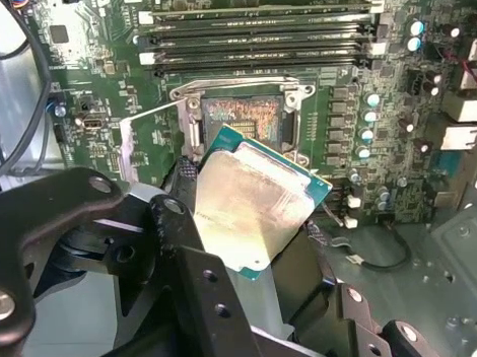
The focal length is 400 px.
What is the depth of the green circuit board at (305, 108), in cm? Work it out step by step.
Actual size ≈ 27.1 cm
Edge pixels: (66, 108), (438, 108)
Apparent size = 438 − 66 = 372 px
Distance = focal length × actual size ÷ apparent size = 400 × 27.1 ÷ 372 = 29.1 cm
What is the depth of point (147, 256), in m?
0.113
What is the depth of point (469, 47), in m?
0.254
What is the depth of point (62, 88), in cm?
28.8
